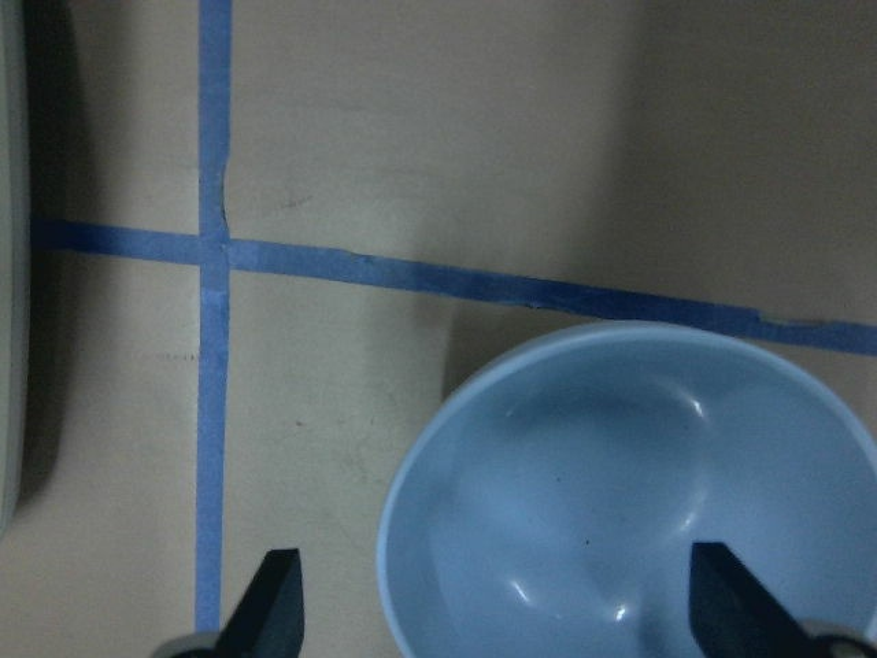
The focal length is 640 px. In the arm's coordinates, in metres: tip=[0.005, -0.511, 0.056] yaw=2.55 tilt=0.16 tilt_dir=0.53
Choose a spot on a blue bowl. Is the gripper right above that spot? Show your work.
Blue bowl: at (615, 507)
Where the gripper would land: (491, 474)
Error right in the picture ≈ 0.041 m
Error up in the picture ≈ -0.015 m
Picture right, in the arm's axes = (cos(yaw), sin(yaw)) = (cos(2.55), sin(2.55)) = (-0.830, 0.558)
Picture up, in the arm's axes = (-sin(yaw), cos(yaw)) = (-0.558, -0.830)
Move = error right × picture right + error up × picture up = 0.041 × (-0.830, 0.558) + (-0.015) × (-0.558, -0.830) = (-0.026, 0.035) m
Goal = tip + move = (0.005, -0.511) + (-0.026, 0.035) = (-0.021, -0.476) m
Length of the move = √((-0.026)² + 0.035²) = 0.044 m
Lined up (within 0.02 m)? 0.044 ≥ 0.02, so no
